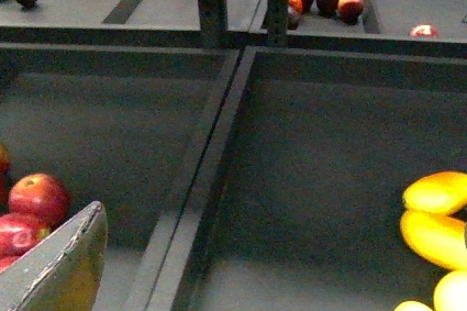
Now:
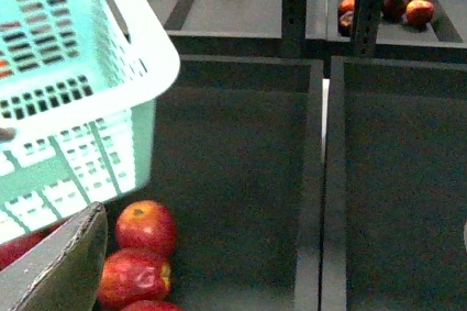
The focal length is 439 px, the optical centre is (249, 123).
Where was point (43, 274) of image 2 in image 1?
on the gripper
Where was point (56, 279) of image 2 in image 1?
on the gripper
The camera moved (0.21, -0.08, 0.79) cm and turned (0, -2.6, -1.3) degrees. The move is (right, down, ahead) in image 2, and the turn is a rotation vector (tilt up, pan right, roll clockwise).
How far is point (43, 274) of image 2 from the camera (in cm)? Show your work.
In image 1: it moves with the camera, so can't triangulate
Depth ≈ 7.4 cm
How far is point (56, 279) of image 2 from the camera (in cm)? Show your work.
In image 1: it moves with the camera, so can't triangulate
Depth ≈ 7.7 cm
